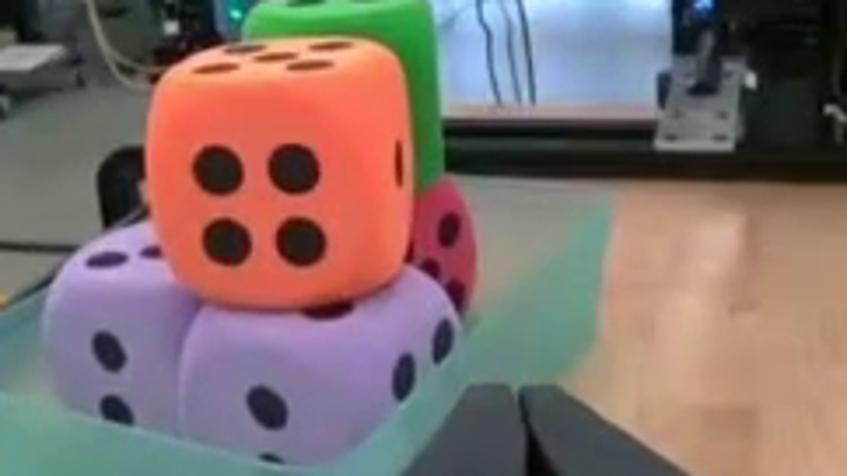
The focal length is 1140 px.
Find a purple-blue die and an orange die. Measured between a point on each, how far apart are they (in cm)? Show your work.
Purple-blue die: pixel (302, 376), depth ≈ 37.5 cm
Orange die: pixel (278, 145), depth ≈ 36.7 cm
Gap in the image plane ≈ 7.6 cm
Depth gap = 37.5 − 36.7 = 0.8 cm
Distance = √(gap in the image plane² + depth gap²) = √(7.6² + 0.8²) = 7.6 cm
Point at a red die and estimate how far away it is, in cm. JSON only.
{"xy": [449, 215], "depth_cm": 50.4}
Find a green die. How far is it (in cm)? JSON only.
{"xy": [379, 15], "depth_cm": 45.4}
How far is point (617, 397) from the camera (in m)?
0.485
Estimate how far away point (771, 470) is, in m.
0.427
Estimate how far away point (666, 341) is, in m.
0.530
